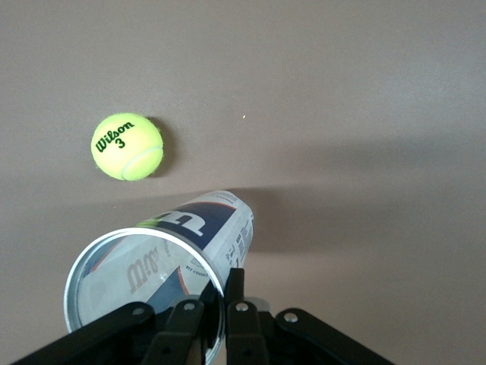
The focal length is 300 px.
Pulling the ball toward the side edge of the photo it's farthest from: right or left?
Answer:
Right.
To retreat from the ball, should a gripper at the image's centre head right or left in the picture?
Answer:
Right.
